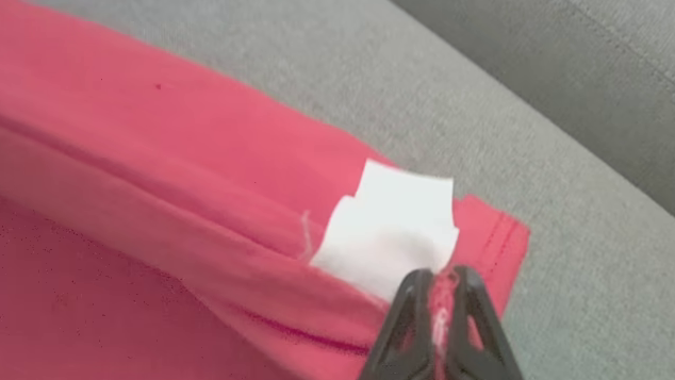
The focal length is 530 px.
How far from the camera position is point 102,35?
169 mm

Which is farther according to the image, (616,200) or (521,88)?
(521,88)

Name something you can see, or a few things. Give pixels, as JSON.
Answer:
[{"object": "garment", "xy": [19, 168]}]

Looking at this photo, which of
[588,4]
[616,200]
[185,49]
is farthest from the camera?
[588,4]

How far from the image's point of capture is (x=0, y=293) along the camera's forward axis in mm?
141

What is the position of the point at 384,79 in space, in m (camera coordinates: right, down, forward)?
(0.021, -0.048, 0.234)

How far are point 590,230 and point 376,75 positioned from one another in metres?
0.12

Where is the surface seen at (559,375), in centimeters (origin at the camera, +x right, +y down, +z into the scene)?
(7.7, 6.5, 16.9)

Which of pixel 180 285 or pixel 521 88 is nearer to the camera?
pixel 180 285

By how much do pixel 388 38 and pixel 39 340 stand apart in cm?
18.7

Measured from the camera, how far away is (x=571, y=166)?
0.24 m

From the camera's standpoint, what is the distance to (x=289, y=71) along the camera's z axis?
0.714ft

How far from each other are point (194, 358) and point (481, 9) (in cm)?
34.8

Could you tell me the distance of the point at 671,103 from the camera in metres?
0.36

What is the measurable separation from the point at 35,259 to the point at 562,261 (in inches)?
6.86

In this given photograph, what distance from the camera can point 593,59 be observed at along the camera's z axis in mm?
375

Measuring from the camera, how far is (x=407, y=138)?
0.698ft

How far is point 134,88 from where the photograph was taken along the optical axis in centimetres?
15.6
